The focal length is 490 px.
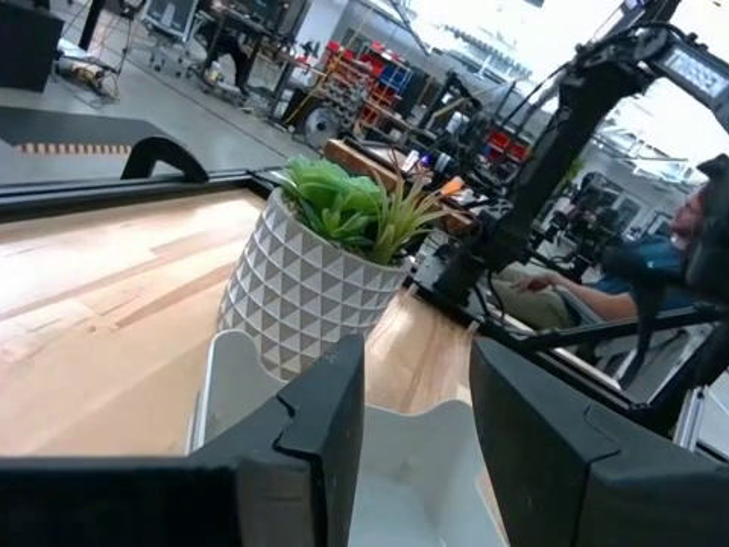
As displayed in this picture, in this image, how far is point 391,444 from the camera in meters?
0.343

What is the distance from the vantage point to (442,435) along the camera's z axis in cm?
34.4

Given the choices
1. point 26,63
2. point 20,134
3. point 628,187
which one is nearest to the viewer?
point 20,134

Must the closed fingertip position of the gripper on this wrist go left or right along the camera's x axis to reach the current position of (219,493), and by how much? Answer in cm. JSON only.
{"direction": "left", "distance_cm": 2.5}

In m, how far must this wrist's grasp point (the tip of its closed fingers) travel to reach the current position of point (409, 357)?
0.450

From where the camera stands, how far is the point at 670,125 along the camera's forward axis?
12.294 ft

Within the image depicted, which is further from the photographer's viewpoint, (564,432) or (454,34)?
(454,34)

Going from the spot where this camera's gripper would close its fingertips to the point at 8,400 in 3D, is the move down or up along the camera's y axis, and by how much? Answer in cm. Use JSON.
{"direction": "down", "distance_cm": 4.8}

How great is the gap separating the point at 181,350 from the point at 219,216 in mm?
290

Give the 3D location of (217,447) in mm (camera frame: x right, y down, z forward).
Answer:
(-18, 22, 62)

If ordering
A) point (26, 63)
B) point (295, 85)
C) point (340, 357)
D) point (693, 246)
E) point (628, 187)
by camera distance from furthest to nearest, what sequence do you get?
point (295, 85), point (628, 187), point (26, 63), point (693, 246), point (340, 357)

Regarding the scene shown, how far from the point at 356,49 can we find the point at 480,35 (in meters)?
1.114

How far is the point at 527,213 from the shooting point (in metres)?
0.698

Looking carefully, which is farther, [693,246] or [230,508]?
[693,246]

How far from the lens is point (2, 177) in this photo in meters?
2.083

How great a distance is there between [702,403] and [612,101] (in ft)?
1.419

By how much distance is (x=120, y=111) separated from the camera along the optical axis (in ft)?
11.355

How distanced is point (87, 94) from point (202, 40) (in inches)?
55.87

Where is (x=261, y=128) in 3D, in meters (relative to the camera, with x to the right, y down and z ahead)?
(-0.906, -1.283, 4.392)

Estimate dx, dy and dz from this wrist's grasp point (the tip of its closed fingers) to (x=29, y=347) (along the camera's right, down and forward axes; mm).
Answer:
(-218, 25, 194)

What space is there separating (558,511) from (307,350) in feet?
1.059

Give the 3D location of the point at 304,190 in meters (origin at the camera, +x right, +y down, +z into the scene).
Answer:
(-0.047, -0.065, 0.388)

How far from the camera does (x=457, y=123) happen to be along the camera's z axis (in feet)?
10.509

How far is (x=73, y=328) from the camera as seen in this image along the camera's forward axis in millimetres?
333

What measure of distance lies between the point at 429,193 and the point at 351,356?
0.323 m

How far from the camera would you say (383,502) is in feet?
1.084
